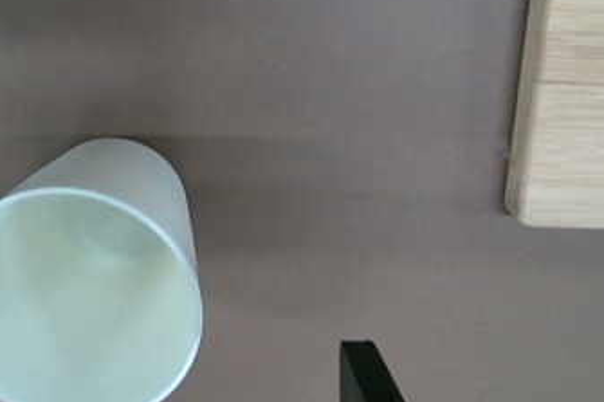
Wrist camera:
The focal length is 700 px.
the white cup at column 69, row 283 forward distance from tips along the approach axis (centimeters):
9
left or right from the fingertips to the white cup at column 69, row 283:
left
